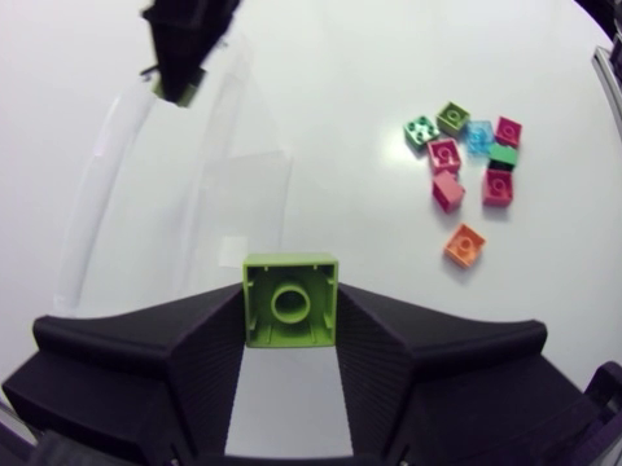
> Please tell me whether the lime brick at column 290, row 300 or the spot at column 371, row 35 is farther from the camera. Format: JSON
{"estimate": "spot at column 371, row 35"}
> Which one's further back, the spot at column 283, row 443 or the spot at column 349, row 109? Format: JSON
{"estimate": "spot at column 349, row 109"}
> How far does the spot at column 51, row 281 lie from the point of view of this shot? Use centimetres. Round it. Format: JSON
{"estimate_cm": 39}
